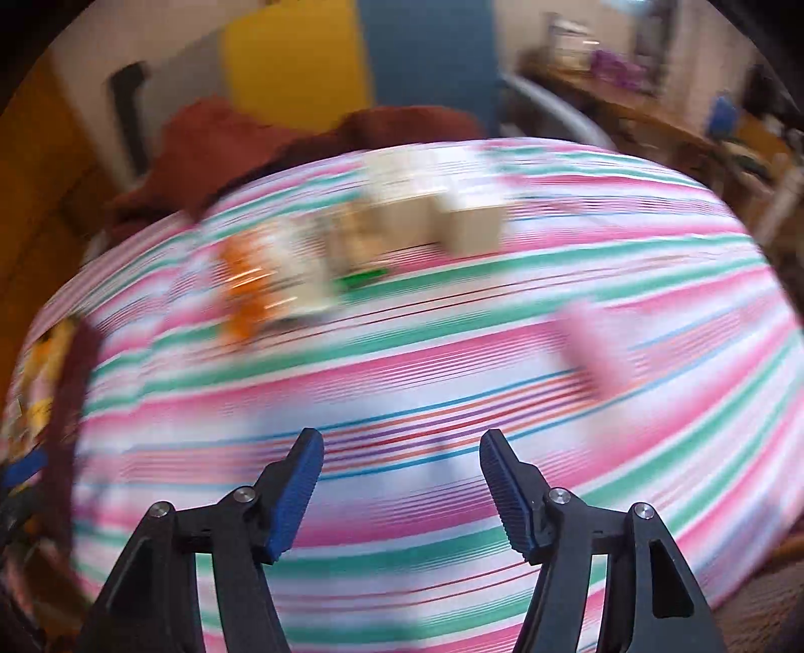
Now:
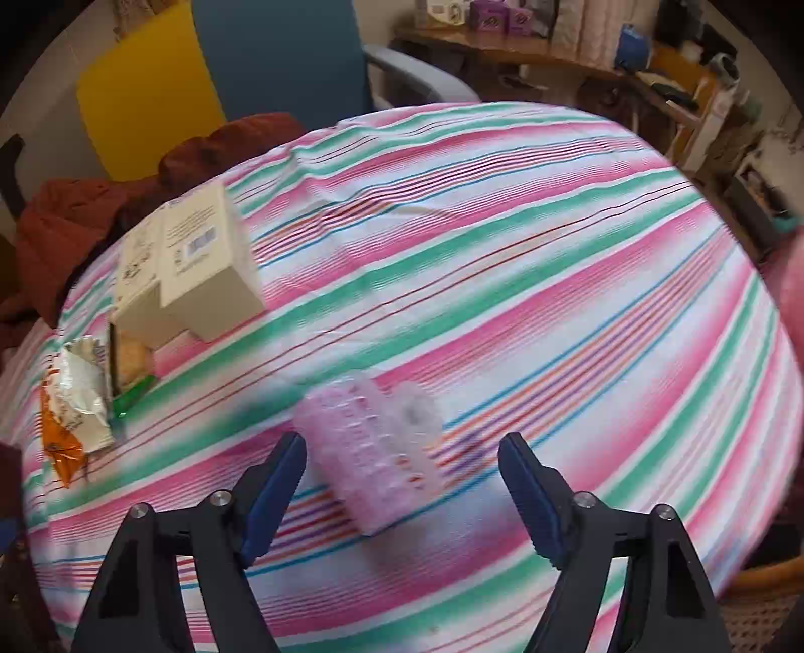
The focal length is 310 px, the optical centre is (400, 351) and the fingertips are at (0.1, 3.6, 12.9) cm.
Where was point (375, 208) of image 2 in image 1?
[569, 210]
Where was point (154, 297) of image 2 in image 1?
[424, 204]
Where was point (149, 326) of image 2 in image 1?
[408, 226]
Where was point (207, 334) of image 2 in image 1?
[457, 251]
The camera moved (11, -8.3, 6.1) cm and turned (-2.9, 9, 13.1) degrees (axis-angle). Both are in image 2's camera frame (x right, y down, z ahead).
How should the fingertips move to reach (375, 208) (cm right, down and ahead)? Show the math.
Match in image 1: (569, 210)
Lens distortion: too large to triangulate
Estimated depth ≈ 20.7 cm
Right of the camera ≈ -1.8 cm
Down from the camera ≈ -10.3 cm
From the fingertips = (right, down, depth) − fingertips = (-1.8, -10.3, 20.7) − (0.1, 3.6, 12.9) = (-1.9, -13.9, 7.8) cm
If I closed now, would that point be between the fingertips? no
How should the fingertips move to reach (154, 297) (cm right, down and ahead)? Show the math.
Match in image 1: (424, 204)
Lens distortion: too large to triangulate
Estimated depth ≈ 14.3 cm
Right of the camera ≈ -15.0 cm
Down from the camera ≈ -3.3 cm
From the fingertips = (right, down, depth) − fingertips = (-15.0, -3.3, 14.3) − (0.1, 3.6, 12.9) = (-15.1, -6.9, 1.4) cm
If I closed now, would that point be between the fingertips? no
